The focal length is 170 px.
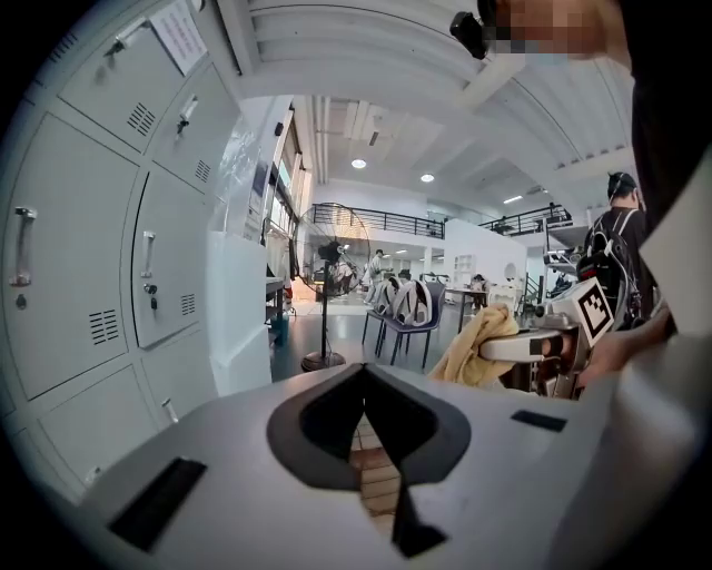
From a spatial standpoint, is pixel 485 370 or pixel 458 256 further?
pixel 458 256

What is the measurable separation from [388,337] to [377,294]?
71.6 centimetres

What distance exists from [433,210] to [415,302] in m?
6.59

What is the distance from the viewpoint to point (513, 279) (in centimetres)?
428.6

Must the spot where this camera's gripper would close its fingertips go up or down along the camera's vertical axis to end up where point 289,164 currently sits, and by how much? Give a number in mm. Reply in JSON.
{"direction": "up", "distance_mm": 3259}

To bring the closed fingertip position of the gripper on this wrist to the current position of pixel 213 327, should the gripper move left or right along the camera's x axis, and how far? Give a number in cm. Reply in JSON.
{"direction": "left", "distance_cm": 60.0}

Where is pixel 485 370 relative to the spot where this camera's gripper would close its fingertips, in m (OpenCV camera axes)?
(0.155, 0.060, 0.062)

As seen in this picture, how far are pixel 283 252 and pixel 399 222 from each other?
16.869ft

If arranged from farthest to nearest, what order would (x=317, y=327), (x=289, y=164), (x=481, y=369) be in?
1. (x=289, y=164)
2. (x=317, y=327)
3. (x=481, y=369)

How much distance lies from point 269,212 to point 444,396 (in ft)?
11.75

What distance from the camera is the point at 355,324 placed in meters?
2.94

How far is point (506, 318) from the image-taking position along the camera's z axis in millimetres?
152

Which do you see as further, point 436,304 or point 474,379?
point 436,304

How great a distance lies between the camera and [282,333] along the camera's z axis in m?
1.83

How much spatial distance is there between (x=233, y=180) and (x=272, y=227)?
5.613ft

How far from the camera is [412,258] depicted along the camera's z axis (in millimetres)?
6430

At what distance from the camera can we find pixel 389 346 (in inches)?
78.23

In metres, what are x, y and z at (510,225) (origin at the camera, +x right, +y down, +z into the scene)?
(6.501, -2.450, 5.597)

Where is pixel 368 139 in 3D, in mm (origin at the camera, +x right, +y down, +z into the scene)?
(289, -4413, 4273)

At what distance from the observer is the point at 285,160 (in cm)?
340.5

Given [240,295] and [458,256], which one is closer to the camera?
[240,295]

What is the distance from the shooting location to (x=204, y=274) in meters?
0.49

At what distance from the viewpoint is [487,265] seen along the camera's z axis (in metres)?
5.50

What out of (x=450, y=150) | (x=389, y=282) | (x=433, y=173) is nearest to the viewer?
(x=389, y=282)

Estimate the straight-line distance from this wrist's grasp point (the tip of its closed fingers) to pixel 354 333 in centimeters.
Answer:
248.2

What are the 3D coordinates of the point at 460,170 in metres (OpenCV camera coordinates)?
(3.827, -4.241, 5.136)

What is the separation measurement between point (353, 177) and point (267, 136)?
5.32 metres
